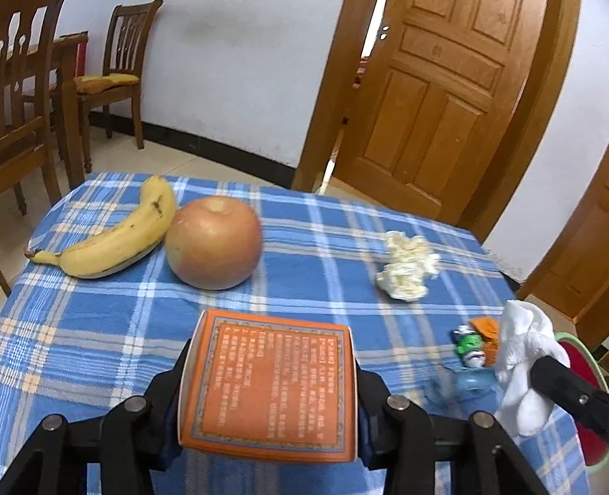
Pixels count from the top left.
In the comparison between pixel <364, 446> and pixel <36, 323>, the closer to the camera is pixel <364, 446>.
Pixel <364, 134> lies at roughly 1571 mm from the camera.
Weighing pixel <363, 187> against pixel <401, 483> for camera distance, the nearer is pixel <401, 483>.
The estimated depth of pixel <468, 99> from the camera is 1180 mm.
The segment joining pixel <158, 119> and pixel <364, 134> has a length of 1204 mm.
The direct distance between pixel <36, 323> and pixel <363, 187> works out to 1700 mm.
